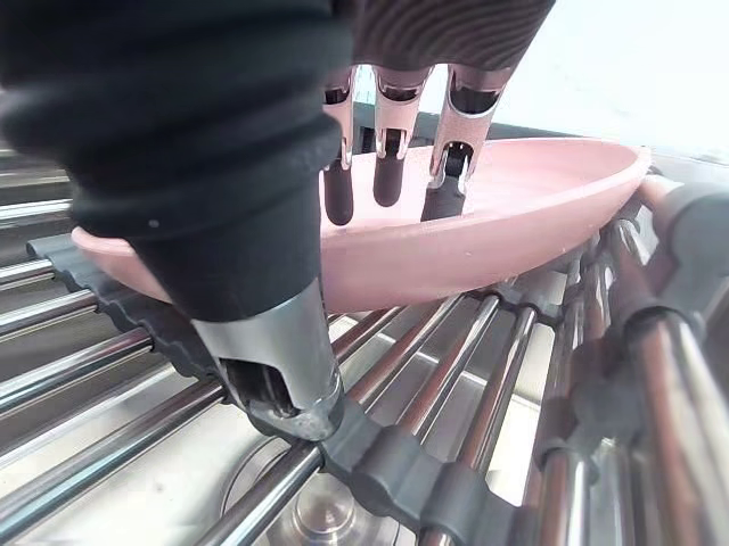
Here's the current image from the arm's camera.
> distance from camera to the pink dish at x=513, y=216? Reply in plain English.
In camera coordinates, the pink dish at x=513, y=216 has a depth of 83 mm.
> is the camera less than 50 mm away from the spot at x=378, y=502
no
> How far is the spot at x=439, y=143 from where the picture was taken? Reply in plain English.
The spot at x=439, y=143 is at a depth of 132 mm.
> what is distance of the spot at x=691, y=306 to the camera
Reply in plain English.
The distance from the camera to the spot at x=691, y=306 is 62 mm.
> Depth-wise, which is further back, the spot at x=71, y=162 or the spot at x=403, y=17? Reply in plain English.
In this photo, of the spot at x=71, y=162 and the spot at x=403, y=17, the more distant one is the spot at x=403, y=17.
> What distance separates the spot at x=289, y=312 from the camera? Reply in plain English.
Looking through the camera, the spot at x=289, y=312 is about 64 mm away.
> How far is the spot at x=182, y=307 from me, looking through this camera? Reply in plain English.
The spot at x=182, y=307 sits 61 mm from the camera.
